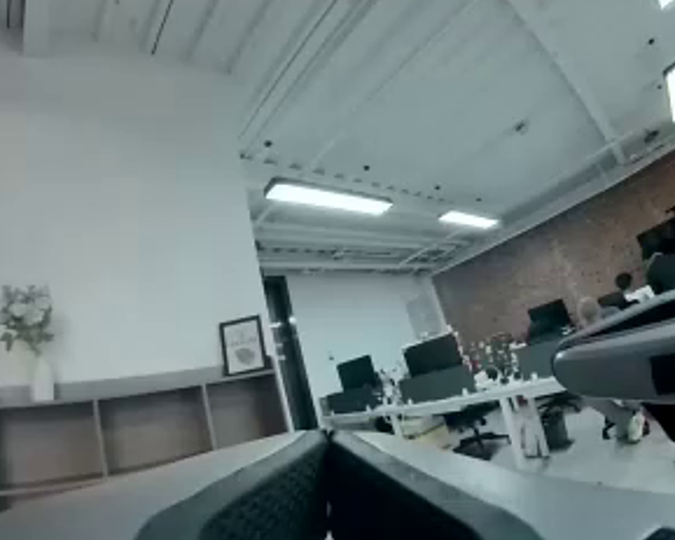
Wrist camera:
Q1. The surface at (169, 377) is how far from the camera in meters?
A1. Measured from the camera, the surface at (169, 377) is 1.1 metres away.

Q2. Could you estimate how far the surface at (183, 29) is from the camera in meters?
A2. Relative to the camera, the surface at (183, 29) sits at a depth of 1.5 metres.

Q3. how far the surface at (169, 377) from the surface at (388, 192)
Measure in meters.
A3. The segment joining the surface at (169, 377) and the surface at (388, 192) has a length of 3.1 metres.

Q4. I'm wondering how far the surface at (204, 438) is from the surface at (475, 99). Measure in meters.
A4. The surface at (475, 99) and the surface at (204, 438) are 3.0 metres apart.

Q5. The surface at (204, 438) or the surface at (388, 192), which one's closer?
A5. Between the surface at (388, 192) and the surface at (204, 438), the one that comes first in depth is the surface at (204, 438).

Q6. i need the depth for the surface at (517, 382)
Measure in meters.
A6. As far as I can tell, the surface at (517, 382) is 2.6 metres from the camera.

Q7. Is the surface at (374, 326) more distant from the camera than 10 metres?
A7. No.

